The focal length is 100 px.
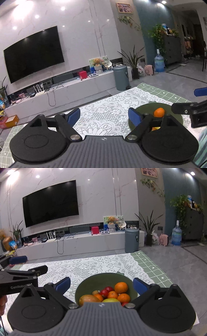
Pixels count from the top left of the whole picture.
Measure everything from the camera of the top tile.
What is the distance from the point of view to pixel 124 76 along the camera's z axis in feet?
5.264

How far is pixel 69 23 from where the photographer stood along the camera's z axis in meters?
1.464

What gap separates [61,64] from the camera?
1.634m

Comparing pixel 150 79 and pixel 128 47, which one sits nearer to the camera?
pixel 150 79

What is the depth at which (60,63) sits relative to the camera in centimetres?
161.7

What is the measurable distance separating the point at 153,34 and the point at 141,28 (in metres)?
0.380

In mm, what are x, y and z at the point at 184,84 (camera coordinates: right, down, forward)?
(1464, -27, 1298)

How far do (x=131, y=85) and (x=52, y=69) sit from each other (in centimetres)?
153.0

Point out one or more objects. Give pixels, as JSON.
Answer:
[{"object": "lace tablecloth", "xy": [110, 113]}]

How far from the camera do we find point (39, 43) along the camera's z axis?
128.7cm

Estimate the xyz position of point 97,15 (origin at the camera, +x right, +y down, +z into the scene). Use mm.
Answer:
(-131, -1478, 1618)

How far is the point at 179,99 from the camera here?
43.1 cm

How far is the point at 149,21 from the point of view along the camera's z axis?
2075 mm

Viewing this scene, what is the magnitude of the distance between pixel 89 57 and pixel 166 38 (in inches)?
88.41

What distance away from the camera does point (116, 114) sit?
47.5 cm

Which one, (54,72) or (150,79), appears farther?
(150,79)

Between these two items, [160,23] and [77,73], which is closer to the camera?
[77,73]

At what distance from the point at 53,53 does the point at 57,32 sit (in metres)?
0.384
